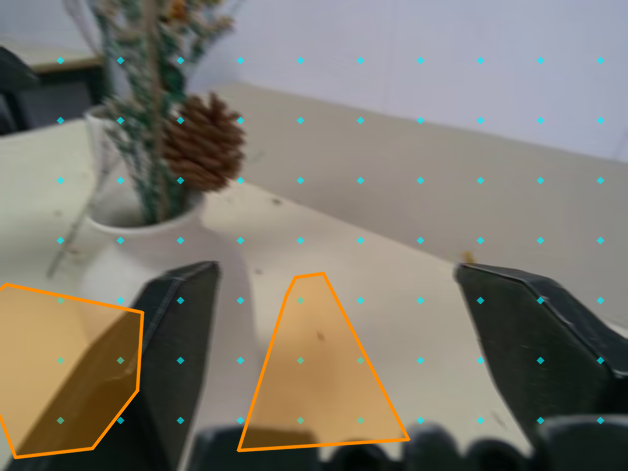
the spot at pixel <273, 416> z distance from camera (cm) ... 23.4
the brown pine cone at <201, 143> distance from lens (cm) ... 15.6
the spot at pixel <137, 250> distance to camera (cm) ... 15.9
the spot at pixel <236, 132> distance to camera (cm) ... 16.4
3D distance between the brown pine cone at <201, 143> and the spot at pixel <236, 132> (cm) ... 1.6
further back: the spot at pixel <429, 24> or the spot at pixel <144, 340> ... spot at pixel <429, 24>
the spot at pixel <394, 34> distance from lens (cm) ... 67.2
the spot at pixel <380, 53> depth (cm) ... 70.1
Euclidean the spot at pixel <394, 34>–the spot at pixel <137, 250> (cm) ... 66.2
